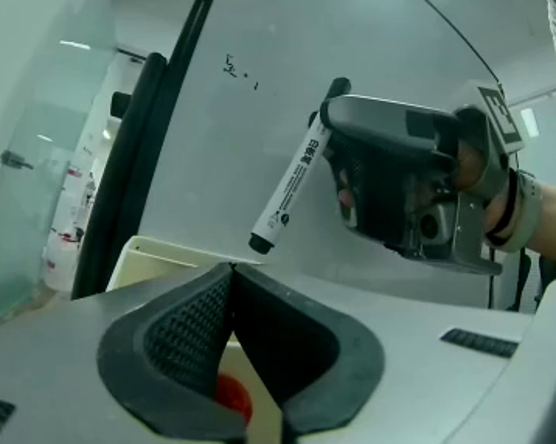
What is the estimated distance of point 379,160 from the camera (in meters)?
0.18

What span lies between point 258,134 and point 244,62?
90 mm

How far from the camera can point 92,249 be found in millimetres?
163

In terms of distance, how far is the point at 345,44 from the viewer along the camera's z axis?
0.30 metres

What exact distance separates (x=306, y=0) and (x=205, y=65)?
231mm

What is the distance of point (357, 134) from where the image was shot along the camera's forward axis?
14.7 centimetres

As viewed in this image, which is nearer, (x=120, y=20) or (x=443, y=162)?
(x=443, y=162)

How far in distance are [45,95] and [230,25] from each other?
191.9cm

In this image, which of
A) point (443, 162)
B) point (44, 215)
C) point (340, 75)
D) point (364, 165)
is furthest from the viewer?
point (44, 215)

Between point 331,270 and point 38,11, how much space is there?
202.9 cm

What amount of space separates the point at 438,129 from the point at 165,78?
0.794ft

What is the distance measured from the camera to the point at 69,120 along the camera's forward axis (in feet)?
4.58

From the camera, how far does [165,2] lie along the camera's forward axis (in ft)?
5.66

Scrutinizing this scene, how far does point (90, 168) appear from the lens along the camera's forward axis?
1973 mm

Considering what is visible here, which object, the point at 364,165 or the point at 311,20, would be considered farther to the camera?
the point at 311,20

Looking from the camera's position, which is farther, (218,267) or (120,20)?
(120,20)

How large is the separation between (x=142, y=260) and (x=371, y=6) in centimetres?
58.1

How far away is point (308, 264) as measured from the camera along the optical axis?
0.906 feet

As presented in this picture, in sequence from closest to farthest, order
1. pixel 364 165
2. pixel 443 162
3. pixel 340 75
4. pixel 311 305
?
pixel 311 305 → pixel 443 162 → pixel 364 165 → pixel 340 75

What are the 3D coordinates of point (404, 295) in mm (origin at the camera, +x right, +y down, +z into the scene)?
(196, 120, 366)

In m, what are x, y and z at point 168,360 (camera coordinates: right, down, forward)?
(-0.034, 0.049, 0.073)

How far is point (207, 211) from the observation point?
219 millimetres

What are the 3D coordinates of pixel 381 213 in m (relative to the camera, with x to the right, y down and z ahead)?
(0.085, -0.004, 0.195)
